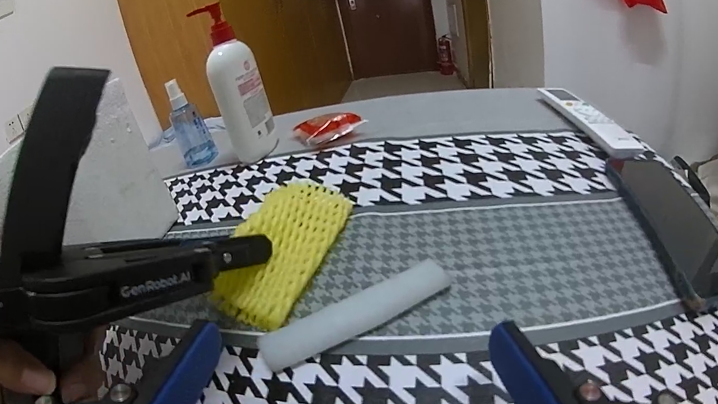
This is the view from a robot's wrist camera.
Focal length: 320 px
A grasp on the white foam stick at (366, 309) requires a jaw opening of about 2 centimetres.
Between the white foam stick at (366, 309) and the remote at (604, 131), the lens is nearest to the white foam stick.
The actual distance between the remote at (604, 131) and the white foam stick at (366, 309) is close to 30 centimetres.
